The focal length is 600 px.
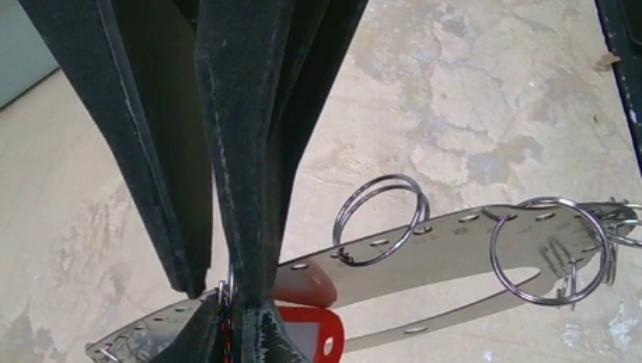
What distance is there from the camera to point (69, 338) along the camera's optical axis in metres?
0.423

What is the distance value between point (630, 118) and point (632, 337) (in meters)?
0.140

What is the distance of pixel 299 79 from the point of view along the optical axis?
13.0 cm

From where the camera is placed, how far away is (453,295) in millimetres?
364

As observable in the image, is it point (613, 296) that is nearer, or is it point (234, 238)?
point (234, 238)

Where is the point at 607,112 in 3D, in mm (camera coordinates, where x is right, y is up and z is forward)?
(181, 43, 397)

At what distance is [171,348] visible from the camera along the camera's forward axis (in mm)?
102

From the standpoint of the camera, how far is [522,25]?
451 millimetres

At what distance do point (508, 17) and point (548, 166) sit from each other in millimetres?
131

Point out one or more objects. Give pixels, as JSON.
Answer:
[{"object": "red key", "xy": [307, 324]}]

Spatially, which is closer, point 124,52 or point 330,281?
point 124,52

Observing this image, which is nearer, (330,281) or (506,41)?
(330,281)

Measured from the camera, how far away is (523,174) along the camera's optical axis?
0.392m

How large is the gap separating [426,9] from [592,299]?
0.257 m

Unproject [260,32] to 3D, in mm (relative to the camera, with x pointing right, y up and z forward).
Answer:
(-9, 22, 89)

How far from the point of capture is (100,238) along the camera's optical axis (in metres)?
0.463

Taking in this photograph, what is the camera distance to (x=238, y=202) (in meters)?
0.107

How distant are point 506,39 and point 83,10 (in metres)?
0.405
